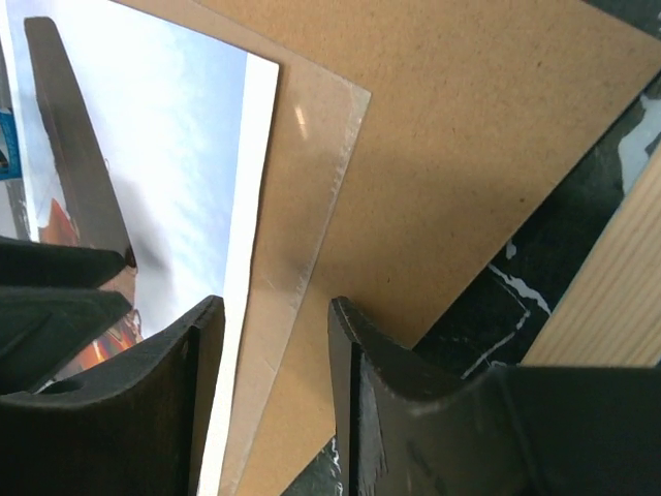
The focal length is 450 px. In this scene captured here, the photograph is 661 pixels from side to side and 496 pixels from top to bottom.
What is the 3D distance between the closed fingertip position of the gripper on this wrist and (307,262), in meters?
0.021

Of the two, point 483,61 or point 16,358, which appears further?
point 16,358

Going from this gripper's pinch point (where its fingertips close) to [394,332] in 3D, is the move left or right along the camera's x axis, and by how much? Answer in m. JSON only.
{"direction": "right", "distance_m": 0.038}

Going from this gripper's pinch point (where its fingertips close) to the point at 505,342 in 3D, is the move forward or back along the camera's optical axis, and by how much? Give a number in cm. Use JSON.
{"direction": "back", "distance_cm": 2.7}

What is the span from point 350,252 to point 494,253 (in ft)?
0.151

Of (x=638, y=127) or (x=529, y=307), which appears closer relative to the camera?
(x=638, y=127)

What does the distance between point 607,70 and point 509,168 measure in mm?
26

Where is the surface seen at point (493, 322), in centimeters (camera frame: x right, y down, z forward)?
(4.3, 2.0, 12.1)

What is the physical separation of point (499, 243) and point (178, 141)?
5.83 inches

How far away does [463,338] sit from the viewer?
12.9cm

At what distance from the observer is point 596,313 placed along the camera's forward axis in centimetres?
9.6

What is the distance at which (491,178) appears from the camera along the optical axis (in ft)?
0.357

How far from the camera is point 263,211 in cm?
16.9

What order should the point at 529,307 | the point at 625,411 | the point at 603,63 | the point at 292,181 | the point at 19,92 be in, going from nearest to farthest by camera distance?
1. the point at 625,411
2. the point at 603,63
3. the point at 529,307
4. the point at 292,181
5. the point at 19,92

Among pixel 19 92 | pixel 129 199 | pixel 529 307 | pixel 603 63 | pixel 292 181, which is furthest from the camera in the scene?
pixel 19 92

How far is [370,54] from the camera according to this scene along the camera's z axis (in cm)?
12.2

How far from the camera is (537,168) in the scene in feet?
0.335

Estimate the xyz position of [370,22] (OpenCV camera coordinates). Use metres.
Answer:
(0.010, -0.060, 0.120)

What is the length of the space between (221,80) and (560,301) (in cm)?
13.5

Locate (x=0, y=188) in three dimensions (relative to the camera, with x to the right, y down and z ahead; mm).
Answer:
(-380, -69, 485)

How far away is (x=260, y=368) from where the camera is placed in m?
0.198

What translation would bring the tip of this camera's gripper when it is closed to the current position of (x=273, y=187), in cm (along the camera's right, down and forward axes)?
(-0.2, -4.1, 1.4)

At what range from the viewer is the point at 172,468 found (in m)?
0.085

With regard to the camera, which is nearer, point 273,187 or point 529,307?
point 529,307

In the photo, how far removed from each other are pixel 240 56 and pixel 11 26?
0.284m

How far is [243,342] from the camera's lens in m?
0.203

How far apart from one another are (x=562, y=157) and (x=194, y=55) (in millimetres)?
141
